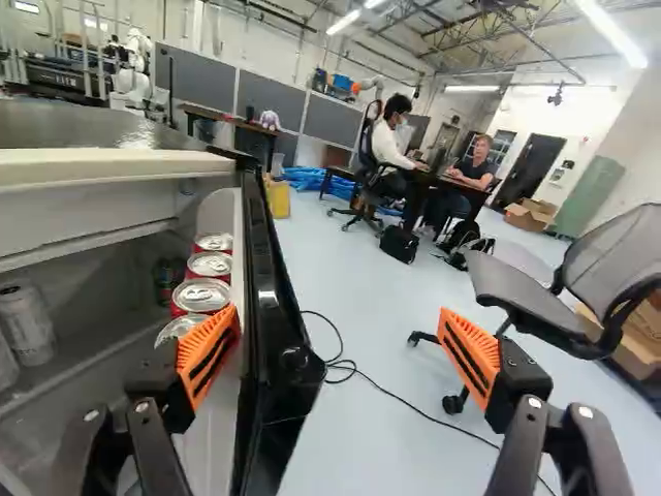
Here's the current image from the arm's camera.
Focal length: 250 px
Ranking the point at <73, 114> and the point at <518, 215> by depth, the farther comes out as the point at <518, 215>.
Of the point at <233, 43> and the point at <544, 256>, nearest the camera position is the point at <544, 256>.
The point at <555, 205> is at a depth of 18.9 ft.
The z-distance from the camera to the point at <555, 183> is 18.9 ft.
The actual distance between the point at <544, 256> and the point at <233, 43> is close to 26.6 ft.
The picture puts the point at <535, 23> at a depth of 13.9 ft.
